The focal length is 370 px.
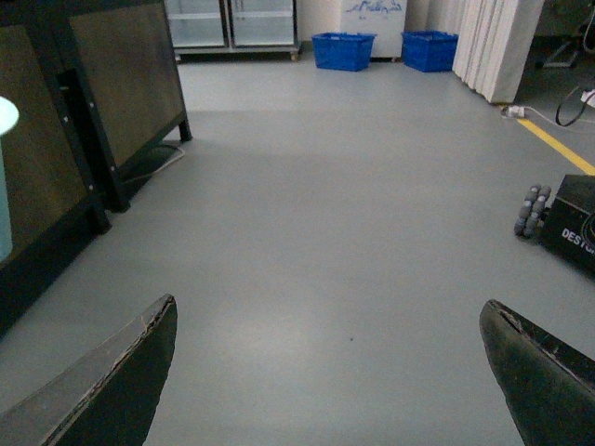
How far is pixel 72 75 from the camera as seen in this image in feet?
3.328

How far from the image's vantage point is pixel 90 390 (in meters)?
0.065

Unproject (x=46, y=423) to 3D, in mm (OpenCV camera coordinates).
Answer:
(-40, 31, 58)

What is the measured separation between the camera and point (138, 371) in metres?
0.078

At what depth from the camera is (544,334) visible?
0.082 metres

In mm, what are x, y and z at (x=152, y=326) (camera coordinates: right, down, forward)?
(-33, 22, 83)

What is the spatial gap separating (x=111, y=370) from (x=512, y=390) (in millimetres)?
87

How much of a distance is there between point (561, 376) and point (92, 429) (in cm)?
8.9

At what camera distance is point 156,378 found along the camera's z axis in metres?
0.086

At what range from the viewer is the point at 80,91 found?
103.2 centimetres

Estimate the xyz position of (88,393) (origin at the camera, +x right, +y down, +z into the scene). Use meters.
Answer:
(-0.037, 0.029, 0.064)

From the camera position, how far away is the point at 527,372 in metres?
0.081

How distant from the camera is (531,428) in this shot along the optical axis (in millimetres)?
79

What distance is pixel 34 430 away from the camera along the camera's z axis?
0.057 meters
